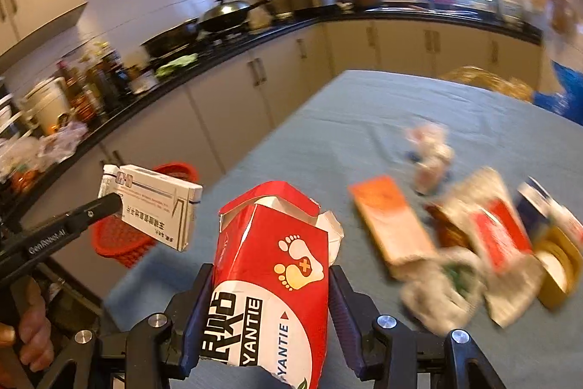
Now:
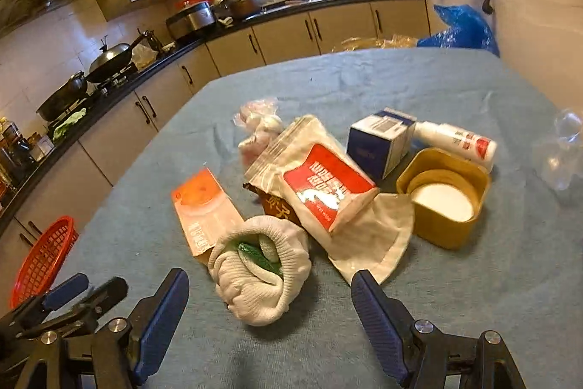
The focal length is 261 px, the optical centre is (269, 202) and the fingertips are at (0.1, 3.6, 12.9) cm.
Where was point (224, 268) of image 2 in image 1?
[431, 283]
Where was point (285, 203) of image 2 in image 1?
[465, 238]
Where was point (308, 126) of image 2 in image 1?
[493, 179]
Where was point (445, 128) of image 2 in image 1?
[564, 211]
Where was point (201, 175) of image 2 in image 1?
[382, 181]
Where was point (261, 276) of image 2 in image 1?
[453, 297]
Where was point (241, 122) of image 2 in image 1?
[413, 138]
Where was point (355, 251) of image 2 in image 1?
[502, 291]
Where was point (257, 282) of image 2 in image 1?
[449, 301]
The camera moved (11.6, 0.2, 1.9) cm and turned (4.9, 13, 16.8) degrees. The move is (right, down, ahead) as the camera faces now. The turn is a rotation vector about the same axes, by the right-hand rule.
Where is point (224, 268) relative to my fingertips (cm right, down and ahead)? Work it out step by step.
Match in image 1: (431, 283)
Lens distortion: too large to triangulate
Depth by eye ≈ 14.2 cm
Right of the camera = (x − centre x) × depth ÷ focal length = (224 − 269) × 14.2 ÷ 261 = -2.4 cm
Down from the camera = (y − centre y) × depth ÷ focal length = (268 − 202) × 14.2 ÷ 261 = 3.6 cm
Offset = (right, down, depth) − fingertips = (-2.4, 3.6, 14.2) − (0.1, 3.6, 12.9) = (-2.5, 0.0, 1.3) cm
Between the fingers? maybe
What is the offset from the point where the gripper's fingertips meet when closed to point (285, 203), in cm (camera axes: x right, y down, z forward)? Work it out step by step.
Match in image 1: (465, 238)
Lens distortion: too large to triangulate
Depth by eye ≈ 18.9 cm
Right of the camera = (x − centre x) × depth ÷ focal length = (285 − 269) × 18.9 ÷ 261 = 1.2 cm
Down from the camera = (y − centre y) × depth ÷ focal length = (203 − 202) × 18.9 ÷ 261 = 0.1 cm
Offset = (right, down, depth) − fingertips = (1.2, 0.1, 18.9) − (0.1, 3.6, 12.9) = (1.1, -3.5, 6.0) cm
Between the fingers? no
